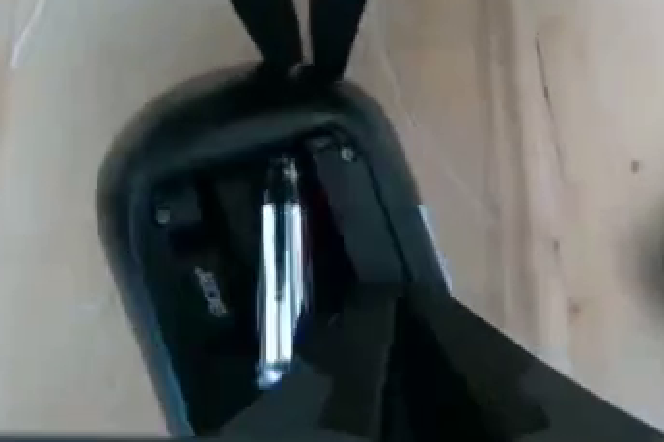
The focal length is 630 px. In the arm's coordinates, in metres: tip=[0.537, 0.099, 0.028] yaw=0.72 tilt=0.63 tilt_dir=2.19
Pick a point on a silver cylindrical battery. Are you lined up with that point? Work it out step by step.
Silver cylindrical battery: pixel (276, 269)
Where the gripper would land, going straight down: (374, 319)
Error right in the picture ≈ -0.022 m
Error up in the picture ≈ 0.007 m
Picture right, in the arm's axes = (cos(yaw), sin(yaw)) = (cos(0.72), sin(0.72)) = (0.752, 0.659)
Picture up, in the arm's axes = (-sin(yaw), cos(yaw)) = (-0.659, 0.752)
Move = error right * picture right + error up * picture up = -0.022 * (0.752, 0.659) + 0.007 * (-0.659, 0.752) = (-0.021, -0.009) m
Goal = tip + move = (0.537, 0.099) + (-0.021, -0.009) = (0.516, 0.090) m
Length of the move = sqrt((-0.021)^2 + (-0.009)^2) = 0.023 m
Lined up (within 0.02 m)? 0.023 >= 0.02, so no
